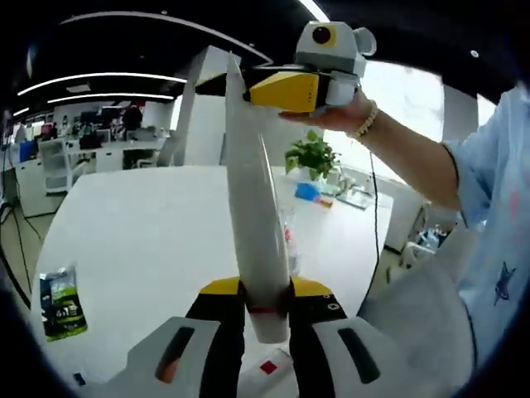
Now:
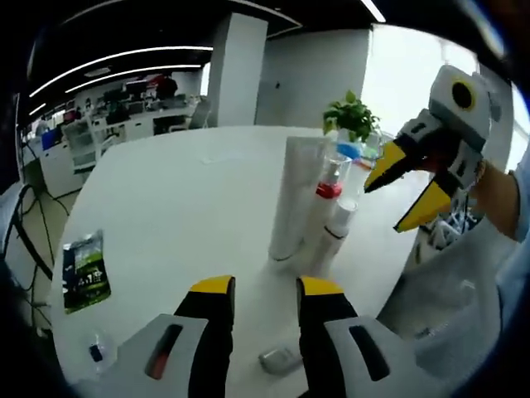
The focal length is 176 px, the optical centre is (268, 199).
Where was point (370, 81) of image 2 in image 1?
hidden
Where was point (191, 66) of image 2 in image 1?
[164, 97]
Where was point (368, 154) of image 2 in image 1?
[328, 190]
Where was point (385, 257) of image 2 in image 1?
[347, 287]
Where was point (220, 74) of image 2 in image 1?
[191, 108]
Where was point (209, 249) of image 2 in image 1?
[176, 287]
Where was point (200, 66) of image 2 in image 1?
[173, 98]
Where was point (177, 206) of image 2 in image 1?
[145, 245]
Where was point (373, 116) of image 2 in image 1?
[333, 152]
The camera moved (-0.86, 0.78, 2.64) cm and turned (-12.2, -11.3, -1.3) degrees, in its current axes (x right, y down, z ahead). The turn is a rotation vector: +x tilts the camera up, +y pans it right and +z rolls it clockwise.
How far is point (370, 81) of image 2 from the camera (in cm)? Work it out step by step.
Same point in image 1: hidden, so can't triangulate
Depth by eye ≈ 173.5 cm
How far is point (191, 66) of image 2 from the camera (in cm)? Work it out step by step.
Same point in image 1: (164, 97)
Lens distortion: too large to triangulate
Depth by eye ≈ 366.7 cm
